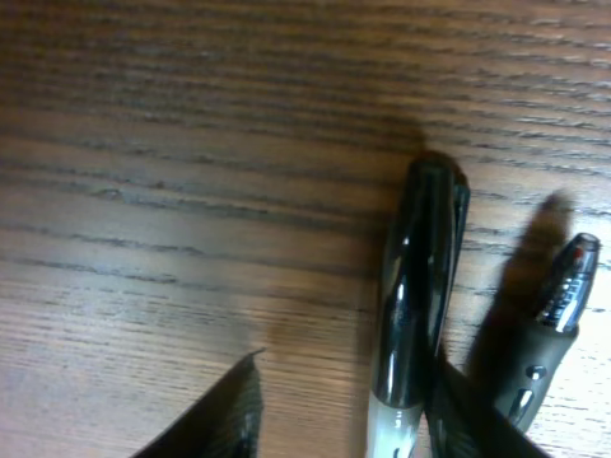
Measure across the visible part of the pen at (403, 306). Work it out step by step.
True size ≈ 1.2 cm
Opposite edges: (380, 301), (444, 315)
Apparent size = √((444 - 380)² + (315 - 301)²) = 66 px
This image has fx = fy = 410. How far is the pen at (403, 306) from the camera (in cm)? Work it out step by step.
Distance from the camera = focal length · true size / apparent size = 410 · 1.2 / 66 = 7.5 cm
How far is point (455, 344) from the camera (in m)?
0.090
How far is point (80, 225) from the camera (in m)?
0.088
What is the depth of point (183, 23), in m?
0.066
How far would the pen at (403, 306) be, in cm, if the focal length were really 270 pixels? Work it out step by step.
Distance from the camera = focal length · true size / apparent size = 270 · 1.2 / 66 = 4.9 cm
